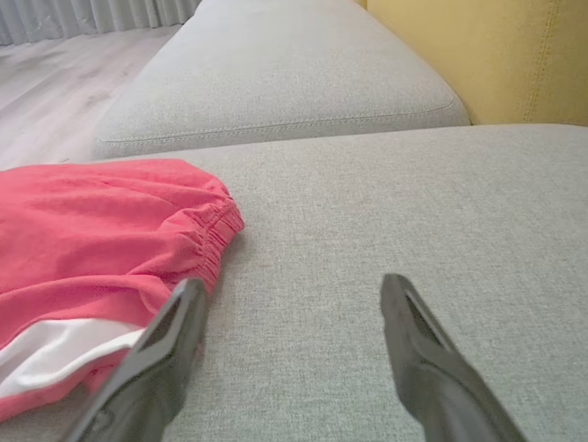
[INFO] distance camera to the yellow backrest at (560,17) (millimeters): 490
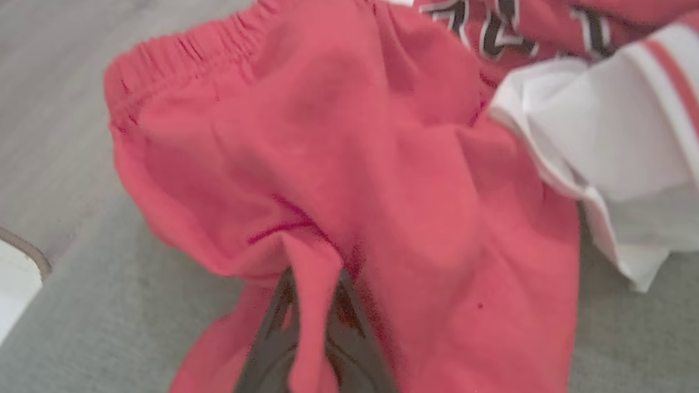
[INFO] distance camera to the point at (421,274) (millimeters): 98
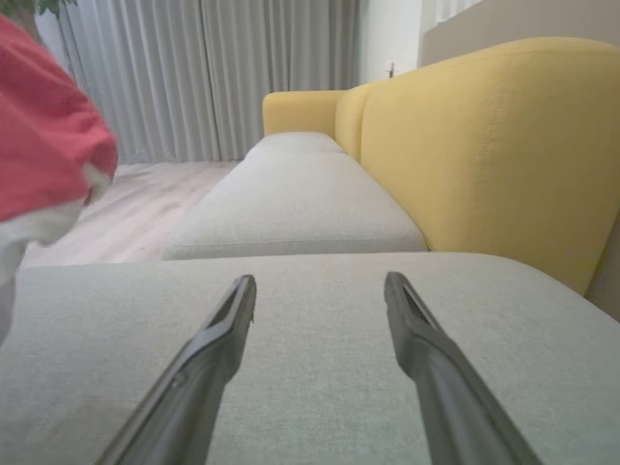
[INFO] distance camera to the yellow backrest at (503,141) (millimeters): 510
